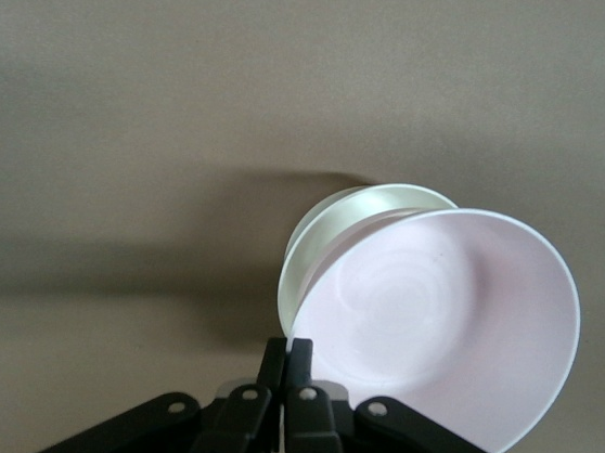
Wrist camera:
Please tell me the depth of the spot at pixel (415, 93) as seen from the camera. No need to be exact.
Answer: 24 cm
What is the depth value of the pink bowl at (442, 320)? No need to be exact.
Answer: 21 cm
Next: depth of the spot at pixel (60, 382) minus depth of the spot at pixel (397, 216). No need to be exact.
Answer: 8 cm
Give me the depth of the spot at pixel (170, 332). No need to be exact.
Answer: 25 cm
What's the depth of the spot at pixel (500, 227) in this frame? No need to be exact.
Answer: 17 cm
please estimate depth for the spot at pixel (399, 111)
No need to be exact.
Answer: 24 cm
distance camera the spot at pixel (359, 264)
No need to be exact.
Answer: 20 cm
